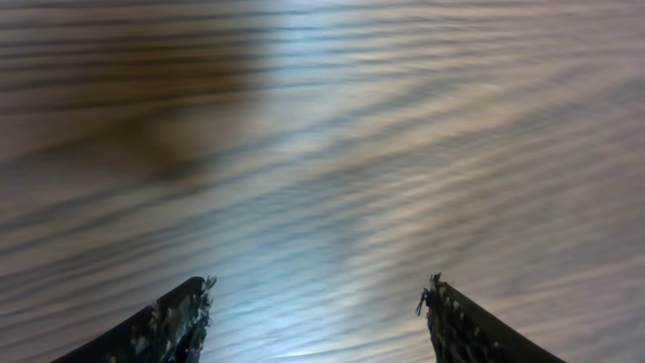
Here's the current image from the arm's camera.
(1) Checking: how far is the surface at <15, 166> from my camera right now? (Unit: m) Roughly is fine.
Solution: About 0.10 m
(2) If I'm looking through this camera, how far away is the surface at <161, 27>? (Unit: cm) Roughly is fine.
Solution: About 10 cm
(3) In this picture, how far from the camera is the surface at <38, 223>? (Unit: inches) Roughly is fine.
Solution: About 4 in
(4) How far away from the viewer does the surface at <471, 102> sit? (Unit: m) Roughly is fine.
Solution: About 0.14 m
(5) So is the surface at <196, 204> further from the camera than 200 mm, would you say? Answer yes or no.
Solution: No
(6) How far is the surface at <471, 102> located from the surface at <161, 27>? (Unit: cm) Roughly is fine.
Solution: About 12 cm
